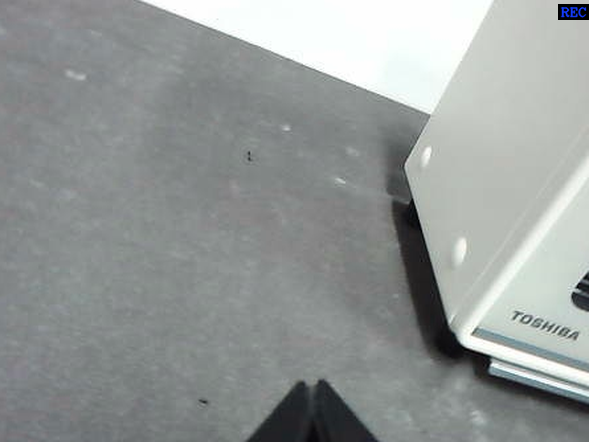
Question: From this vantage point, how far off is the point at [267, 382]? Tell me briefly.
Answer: Roughly 287 mm.

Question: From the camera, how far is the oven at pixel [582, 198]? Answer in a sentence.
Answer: The depth is 275 mm.

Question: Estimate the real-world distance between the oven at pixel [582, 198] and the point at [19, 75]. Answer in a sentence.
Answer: I'd say 388 mm.

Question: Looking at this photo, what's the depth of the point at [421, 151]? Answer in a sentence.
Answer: I'd say 487 mm.

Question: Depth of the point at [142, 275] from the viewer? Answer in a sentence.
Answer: It's roughly 319 mm from the lens.

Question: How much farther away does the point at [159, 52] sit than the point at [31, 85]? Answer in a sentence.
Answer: I'd say 151 mm.

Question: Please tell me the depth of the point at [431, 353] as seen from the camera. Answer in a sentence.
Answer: It's roughly 354 mm from the lens.

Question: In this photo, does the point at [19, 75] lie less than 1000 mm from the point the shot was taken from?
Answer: Yep

